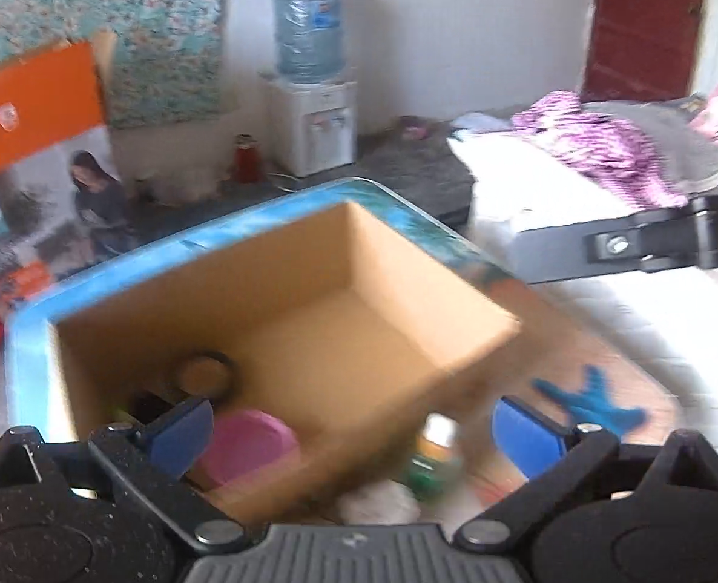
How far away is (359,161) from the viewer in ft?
6.276

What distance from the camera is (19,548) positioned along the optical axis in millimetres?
45

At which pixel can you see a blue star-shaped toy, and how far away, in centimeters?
(592, 403), 40.3 centimeters

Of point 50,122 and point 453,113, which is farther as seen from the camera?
point 453,113

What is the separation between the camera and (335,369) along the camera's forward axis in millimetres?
441

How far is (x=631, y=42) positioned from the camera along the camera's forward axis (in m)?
2.223

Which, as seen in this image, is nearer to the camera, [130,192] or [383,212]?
[383,212]

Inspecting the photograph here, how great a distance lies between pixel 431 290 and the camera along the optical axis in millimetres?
401

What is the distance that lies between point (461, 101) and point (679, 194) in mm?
1947

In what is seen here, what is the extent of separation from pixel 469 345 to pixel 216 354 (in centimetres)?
24.4

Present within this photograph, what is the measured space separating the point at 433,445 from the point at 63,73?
40.05 inches

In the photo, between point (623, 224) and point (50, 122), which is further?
point (50, 122)

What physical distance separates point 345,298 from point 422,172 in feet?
4.742

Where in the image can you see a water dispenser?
(313, 112)

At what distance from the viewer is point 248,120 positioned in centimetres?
176.6

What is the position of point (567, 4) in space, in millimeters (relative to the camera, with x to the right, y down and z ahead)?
(1335, -1832, 2229)

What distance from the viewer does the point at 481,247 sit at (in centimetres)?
82.9

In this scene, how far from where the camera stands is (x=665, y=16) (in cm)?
192.4

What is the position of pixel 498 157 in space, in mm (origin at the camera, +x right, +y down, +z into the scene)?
(228, -218, 691)

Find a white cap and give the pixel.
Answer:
(441, 430)
